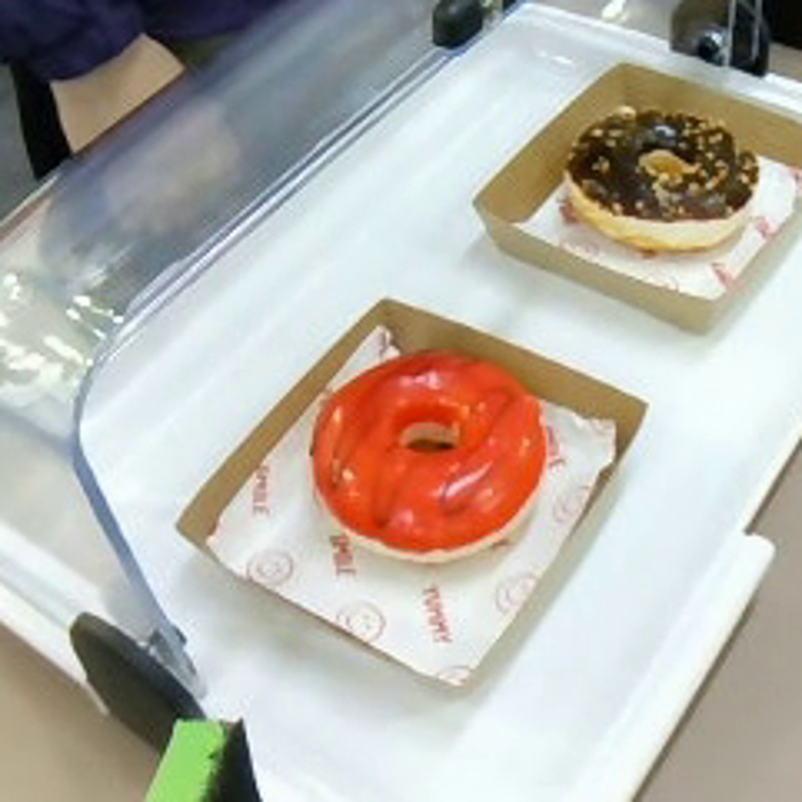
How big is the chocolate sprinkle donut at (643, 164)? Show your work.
Physical size ≈ 9.2 cm
Edge pixels: (571, 157), (756, 175)
Size in pixels = sqrt((756 - 571)^2 + (175 - 157)^2) = 186 px
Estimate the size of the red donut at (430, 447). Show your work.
Physical size ≈ 8.8 cm
Edge pixels: (314, 455), (544, 455)
Size in pixels = 544 - 314 = 230 px
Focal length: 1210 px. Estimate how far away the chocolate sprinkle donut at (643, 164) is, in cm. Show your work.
Distance = focal length * physical size / size in pixels = 1210 * 9.2 / 186 = 59.8 cm
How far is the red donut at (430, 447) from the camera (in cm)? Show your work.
Distance = focal length * physical size / size in pixels = 1210 * 8.8 / 230 = 46.3 cm
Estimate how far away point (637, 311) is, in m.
0.547
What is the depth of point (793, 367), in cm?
52.4
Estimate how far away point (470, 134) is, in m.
0.640
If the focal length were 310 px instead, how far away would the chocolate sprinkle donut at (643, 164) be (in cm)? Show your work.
Distance = focal length * physical size / size in pixels = 310 * 9.2 / 186 = 15.3 cm
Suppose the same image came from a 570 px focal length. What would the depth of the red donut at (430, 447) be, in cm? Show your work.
Distance = focal length * physical size / size in pixels = 570 * 8.8 / 230 = 21.8 cm
